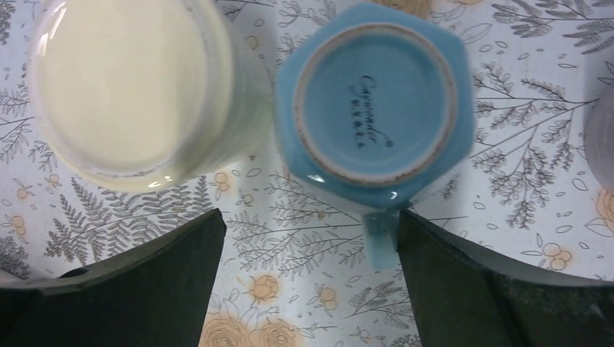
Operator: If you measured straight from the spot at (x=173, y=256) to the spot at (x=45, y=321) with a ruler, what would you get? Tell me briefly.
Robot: A string stretched from the spot at (x=173, y=256) to the spot at (x=45, y=321) would measure 4.4 cm.
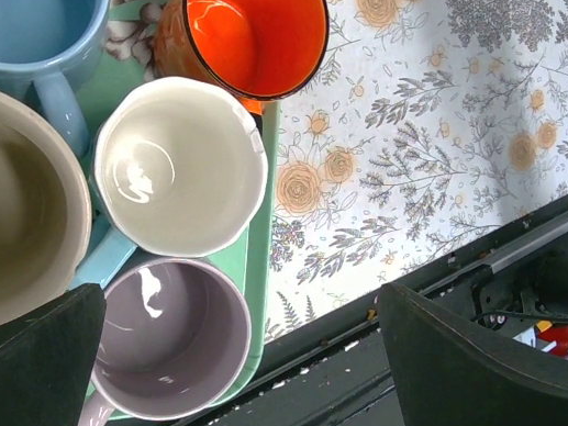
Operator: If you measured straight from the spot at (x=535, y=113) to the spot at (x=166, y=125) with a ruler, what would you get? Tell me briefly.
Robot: A string stretched from the spot at (x=535, y=113) to the spot at (x=166, y=125) would measure 41.1 cm.
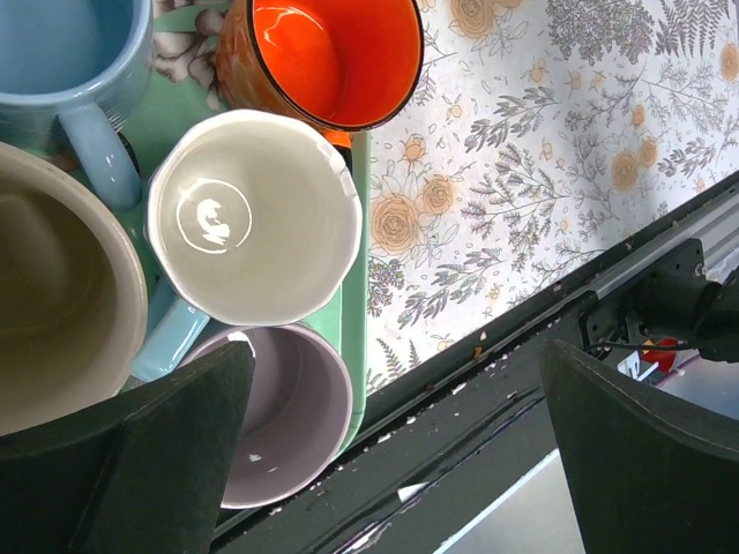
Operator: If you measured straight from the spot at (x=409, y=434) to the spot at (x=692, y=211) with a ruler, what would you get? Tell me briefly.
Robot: A string stretched from the spot at (x=409, y=434) to the spot at (x=692, y=211) would measure 40.9 cm.
